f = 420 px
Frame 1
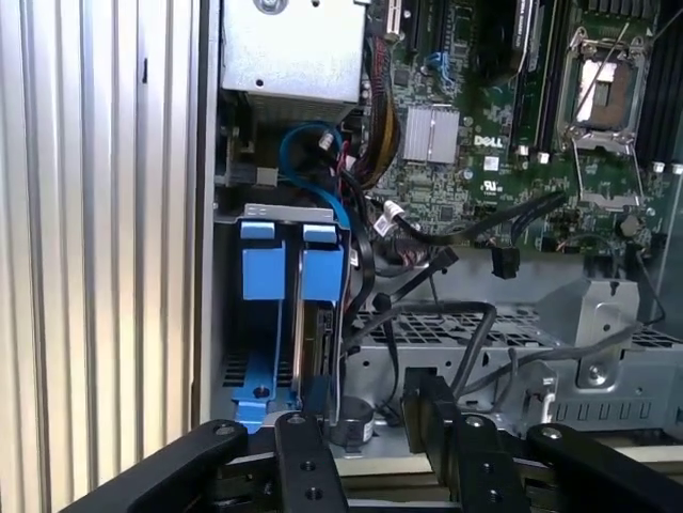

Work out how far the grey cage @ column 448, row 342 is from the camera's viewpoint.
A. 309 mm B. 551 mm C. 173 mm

A. 309 mm

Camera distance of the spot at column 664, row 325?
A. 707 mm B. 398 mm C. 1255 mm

B. 398 mm

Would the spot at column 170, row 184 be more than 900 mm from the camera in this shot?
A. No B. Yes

A. No

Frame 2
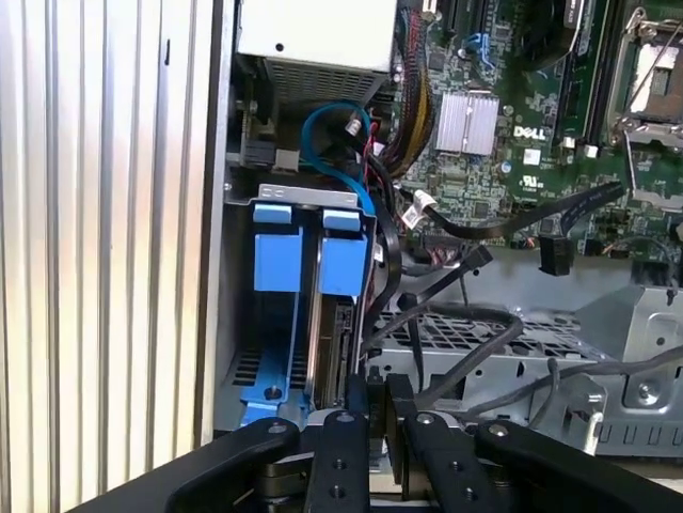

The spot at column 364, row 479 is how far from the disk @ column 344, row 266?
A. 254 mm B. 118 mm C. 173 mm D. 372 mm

B. 118 mm

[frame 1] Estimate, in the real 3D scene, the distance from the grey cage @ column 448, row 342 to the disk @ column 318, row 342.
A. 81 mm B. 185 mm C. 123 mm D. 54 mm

C. 123 mm

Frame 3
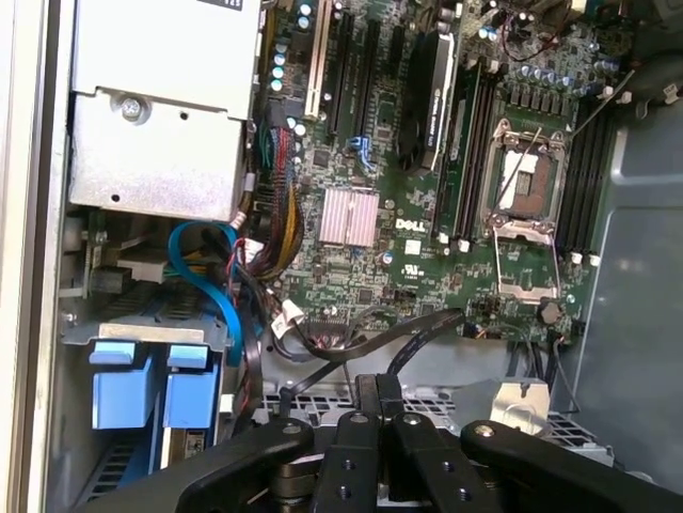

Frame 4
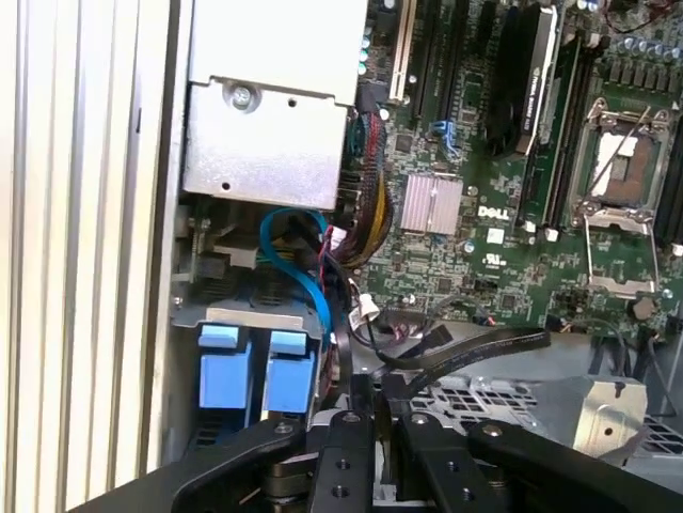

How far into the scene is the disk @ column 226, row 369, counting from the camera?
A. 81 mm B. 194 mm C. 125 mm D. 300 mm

B. 194 mm

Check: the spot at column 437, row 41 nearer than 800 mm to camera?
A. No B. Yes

B. Yes

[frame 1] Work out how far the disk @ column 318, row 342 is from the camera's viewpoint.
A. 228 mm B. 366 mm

A. 228 mm

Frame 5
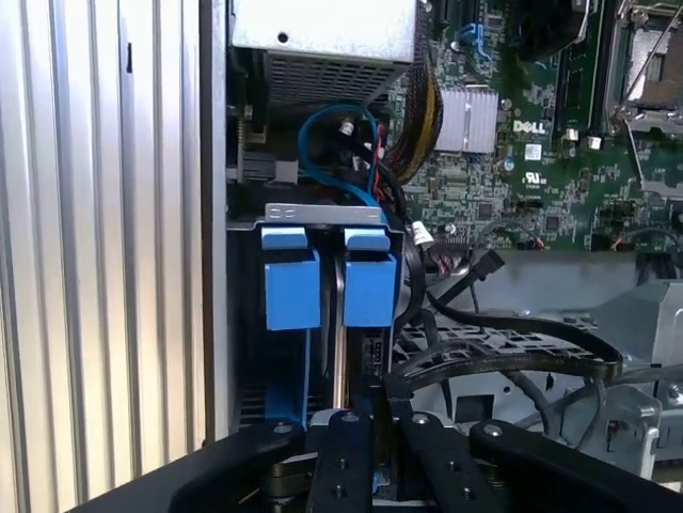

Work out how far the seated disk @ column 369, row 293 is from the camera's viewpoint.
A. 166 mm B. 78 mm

A. 166 mm

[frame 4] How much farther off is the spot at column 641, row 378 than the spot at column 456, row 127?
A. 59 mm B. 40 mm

A. 59 mm

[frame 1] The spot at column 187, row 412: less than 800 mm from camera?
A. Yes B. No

A. Yes

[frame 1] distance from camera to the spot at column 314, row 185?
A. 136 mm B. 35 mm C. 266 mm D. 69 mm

C. 266 mm

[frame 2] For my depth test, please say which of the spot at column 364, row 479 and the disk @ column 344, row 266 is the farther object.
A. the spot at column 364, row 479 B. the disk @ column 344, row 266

B. the disk @ column 344, row 266

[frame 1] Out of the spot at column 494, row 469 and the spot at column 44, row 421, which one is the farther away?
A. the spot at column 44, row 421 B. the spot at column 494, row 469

A. the spot at column 44, row 421

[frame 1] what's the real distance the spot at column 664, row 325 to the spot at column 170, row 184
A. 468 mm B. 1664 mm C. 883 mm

A. 468 mm

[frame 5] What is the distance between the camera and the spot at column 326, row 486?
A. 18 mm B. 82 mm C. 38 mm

B. 82 mm

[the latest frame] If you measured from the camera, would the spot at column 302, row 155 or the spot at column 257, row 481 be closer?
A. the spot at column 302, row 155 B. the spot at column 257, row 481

B. the spot at column 257, row 481

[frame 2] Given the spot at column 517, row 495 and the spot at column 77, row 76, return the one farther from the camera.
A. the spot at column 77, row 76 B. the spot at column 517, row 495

A. the spot at column 77, row 76

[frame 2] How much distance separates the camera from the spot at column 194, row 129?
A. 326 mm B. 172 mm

A. 326 mm

